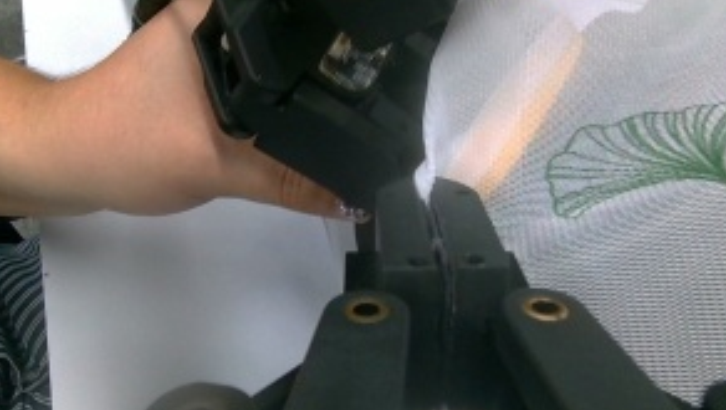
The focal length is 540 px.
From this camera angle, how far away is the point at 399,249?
0.086 meters

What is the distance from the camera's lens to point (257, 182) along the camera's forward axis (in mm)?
170

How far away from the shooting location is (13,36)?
4.951 ft

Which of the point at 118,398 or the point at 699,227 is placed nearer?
the point at 699,227

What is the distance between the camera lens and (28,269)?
0.426 meters

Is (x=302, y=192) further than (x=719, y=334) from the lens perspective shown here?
Yes

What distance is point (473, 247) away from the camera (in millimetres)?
86

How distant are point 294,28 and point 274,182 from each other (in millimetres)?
55

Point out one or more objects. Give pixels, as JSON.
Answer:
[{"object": "mesh bag", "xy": [670, 202]}]

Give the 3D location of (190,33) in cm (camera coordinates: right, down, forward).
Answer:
(-5.2, -5.2, 16.2)

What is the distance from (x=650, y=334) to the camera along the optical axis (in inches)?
3.99

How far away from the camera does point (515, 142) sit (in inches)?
5.82

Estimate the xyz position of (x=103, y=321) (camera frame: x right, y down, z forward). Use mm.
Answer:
(-133, 60, 281)

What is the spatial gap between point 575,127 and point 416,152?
4.6 centimetres

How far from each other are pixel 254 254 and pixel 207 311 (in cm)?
3.7

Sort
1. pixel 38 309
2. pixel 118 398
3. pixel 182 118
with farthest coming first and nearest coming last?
pixel 38 309, pixel 118 398, pixel 182 118

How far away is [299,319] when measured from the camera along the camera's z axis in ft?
0.877

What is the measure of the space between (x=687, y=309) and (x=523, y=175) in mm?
54
